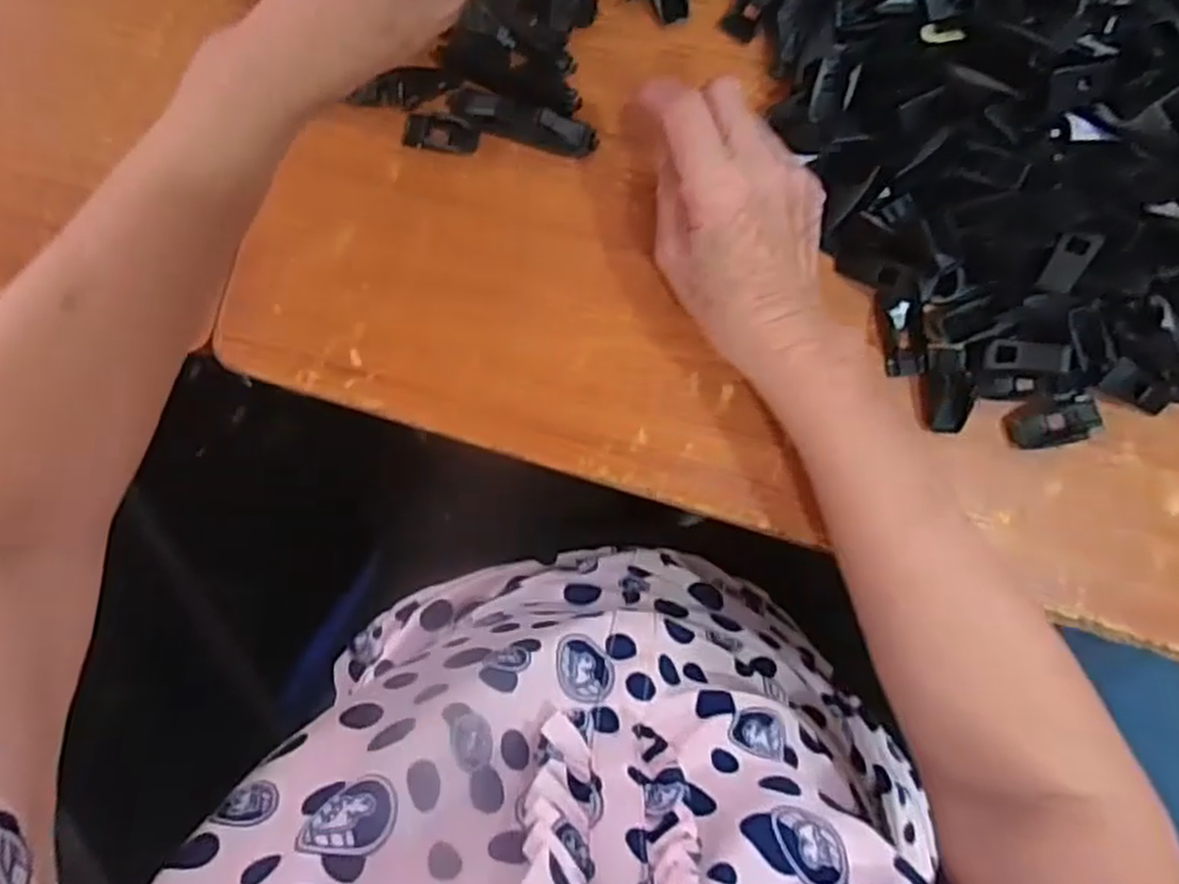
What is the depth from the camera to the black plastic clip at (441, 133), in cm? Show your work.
Edge pixels: (404, 127), (480, 139)
Actual size across the line of sight: about 4.2 cm
Size in the image = sqrt((480 - 404)^2 + (139 - 127)^2) = 77 px
Focal length: about 740 px
Depth = focal length * actual size / size in the image = 740 * 4.2 / 77 = 40.4 cm
